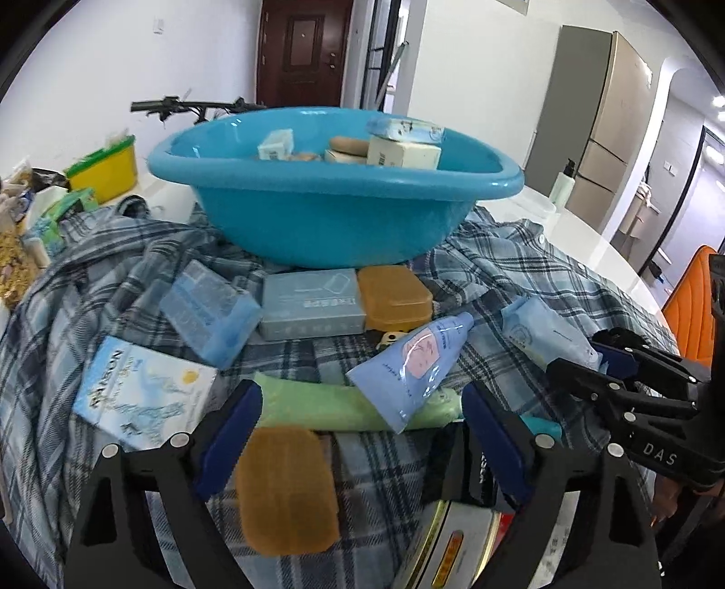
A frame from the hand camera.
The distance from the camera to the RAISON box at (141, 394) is 105 millimetres.
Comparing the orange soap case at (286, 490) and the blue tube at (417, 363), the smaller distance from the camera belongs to the orange soap case.
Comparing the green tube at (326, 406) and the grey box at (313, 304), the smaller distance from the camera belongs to the green tube.
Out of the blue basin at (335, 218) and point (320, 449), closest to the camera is point (320, 449).
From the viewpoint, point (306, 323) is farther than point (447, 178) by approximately 41 millimetres.
